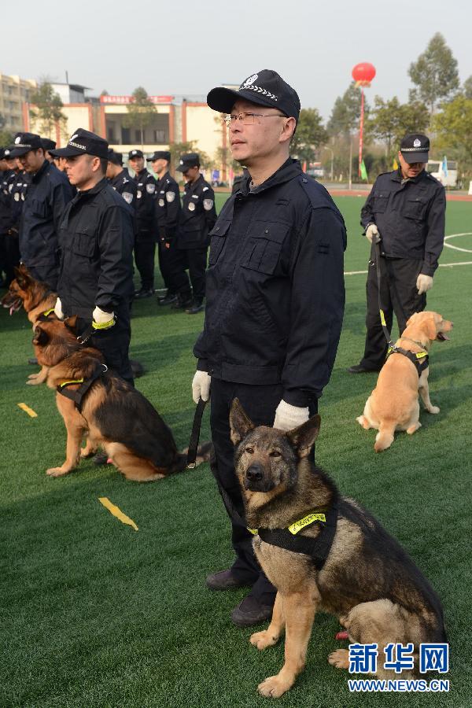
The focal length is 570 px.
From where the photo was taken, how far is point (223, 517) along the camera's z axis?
3.67 m

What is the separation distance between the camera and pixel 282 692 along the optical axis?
2.36 metres

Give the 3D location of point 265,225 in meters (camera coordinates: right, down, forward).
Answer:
(0.12, -0.52, 2.30)

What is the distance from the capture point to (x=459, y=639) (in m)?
2.65

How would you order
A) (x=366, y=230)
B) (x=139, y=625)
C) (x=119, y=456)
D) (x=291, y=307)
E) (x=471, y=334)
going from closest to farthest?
1. (x=291, y=307)
2. (x=139, y=625)
3. (x=119, y=456)
4. (x=366, y=230)
5. (x=471, y=334)

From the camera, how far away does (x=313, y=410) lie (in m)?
2.49

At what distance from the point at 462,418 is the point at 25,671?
4212 mm

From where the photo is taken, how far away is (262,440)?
88.8 inches

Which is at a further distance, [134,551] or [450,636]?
[134,551]

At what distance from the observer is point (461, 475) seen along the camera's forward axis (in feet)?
13.8

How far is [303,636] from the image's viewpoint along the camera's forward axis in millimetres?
2328

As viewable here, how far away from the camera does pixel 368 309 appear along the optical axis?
6.44 meters

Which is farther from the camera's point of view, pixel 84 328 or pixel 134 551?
pixel 84 328

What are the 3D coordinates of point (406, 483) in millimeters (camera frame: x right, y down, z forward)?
(1226, 931, 4109)

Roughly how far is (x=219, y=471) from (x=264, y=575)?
53cm

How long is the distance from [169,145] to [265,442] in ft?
224

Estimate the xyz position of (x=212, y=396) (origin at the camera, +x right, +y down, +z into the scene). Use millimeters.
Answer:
(-110, 200, 2709)

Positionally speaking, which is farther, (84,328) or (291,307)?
(84,328)

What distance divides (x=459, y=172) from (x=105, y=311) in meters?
55.8

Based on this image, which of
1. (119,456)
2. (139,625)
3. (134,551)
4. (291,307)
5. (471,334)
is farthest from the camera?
(471,334)

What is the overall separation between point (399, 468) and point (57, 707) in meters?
2.90

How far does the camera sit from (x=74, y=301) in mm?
4598

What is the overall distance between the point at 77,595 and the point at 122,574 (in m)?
0.26
